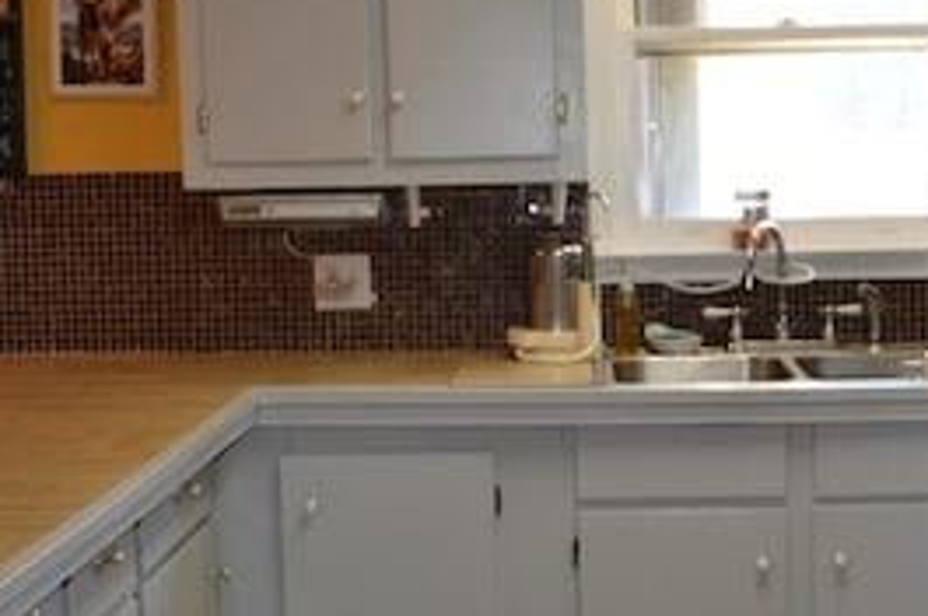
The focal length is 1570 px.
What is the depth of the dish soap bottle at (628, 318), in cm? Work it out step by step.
Endpoints: (627, 280), (627, 356)
True size ≈ 16.5 cm
Apparent size = 356 - 280 = 76 px
Distance from the camera = focal length * true size / apparent size = 1570 * 16.5 / 76 = 340.9 cm
